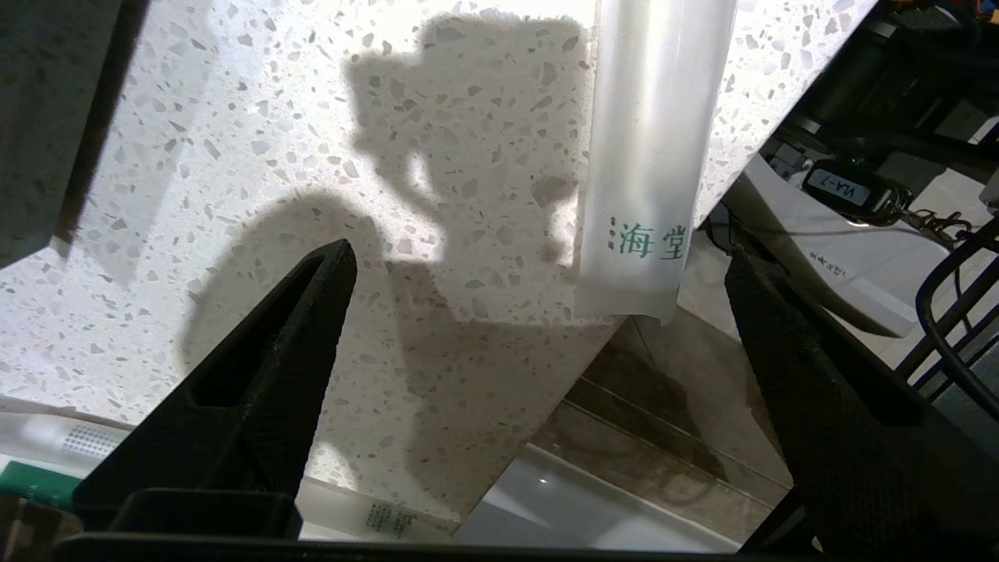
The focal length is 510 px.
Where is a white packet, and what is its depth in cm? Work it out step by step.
Pixel: (664, 36)
Opposite edges: (590, 151), (703, 161)
Apparent size = √((703 − 590)² + (161 − 151)²) = 113 px
True size ≈ 2.9 cm
Depth = focal length × true size / apparent size = 510 × 2.9 / 113 = 13.1 cm
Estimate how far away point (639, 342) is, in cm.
101.8
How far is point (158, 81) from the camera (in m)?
0.140
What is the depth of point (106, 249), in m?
0.161
